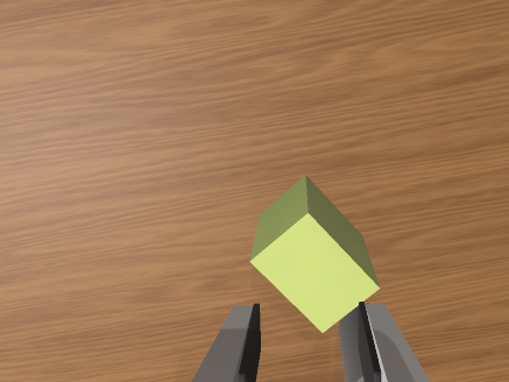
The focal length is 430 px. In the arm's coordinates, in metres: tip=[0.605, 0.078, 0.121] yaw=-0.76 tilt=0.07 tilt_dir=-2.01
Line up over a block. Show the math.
Block: at (313, 255)
Spot straight below the gripper: (306, 257)
Offset right in the image ≈ 0.004 m
Offset up in the image ≈ 0.001 m
Image right, in the arm's axes = (cos(yaw), sin(yaw)) = (cos(-0.76), sin(-0.76)) = (0.725, -0.689)
Image up, in the arm's axes = (-sin(yaw), cos(yaw)) = (0.689, 0.725)
Move = offset right × image right + offset up × image up = 0.004 × (0.725, -0.689) + 0.001 × (0.689, 0.725) = (0.004, -0.002) m
New position = tip + move = (0.605, 0.078) + (0.004, -0.002) = (0.609, 0.076) m
Length of the move = √(0.004² + (-0.002)²) = 0.004 m
Lined up to begin with (within 0.02 m)? 0.004 < 0.02, so yes
